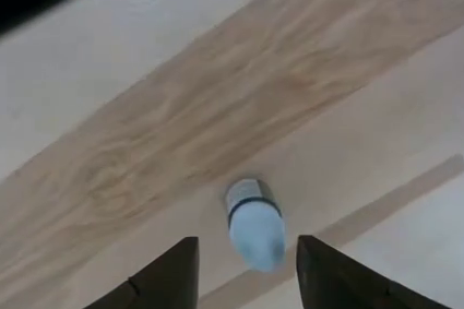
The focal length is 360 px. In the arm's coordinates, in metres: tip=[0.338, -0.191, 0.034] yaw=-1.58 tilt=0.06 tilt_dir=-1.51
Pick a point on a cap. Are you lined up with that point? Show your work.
Cap: at (257, 235)
Spot straight below the gripper: (247, 239)
Gap right in the image ≈ 0.003 m
Gap up in the image ≈ 0.001 m
Image right, in the arm's axes = (cos(yaw), sin(yaw)) = (cos(-1.58), sin(-1.58)) = (-0.009, -1.000)
Image up, in the arm's axes = (-sin(yaw), cos(yaw)) = (1.000, -0.009)
Move = gap right · image right + gap up · image up = 0.003 · (-0.009, -1.000) + 0.001 · (1.000, -0.009) = (0.001, -0.003) m
Goal = tip + move = (0.338, -0.191) + (0.001, -0.003) = (0.339, -0.194) m
Distance to move = √(0.001² + (-0.003)²) = 0.003 m
Lined up (within 0.02 m)? 0.003 < 0.02, so yes
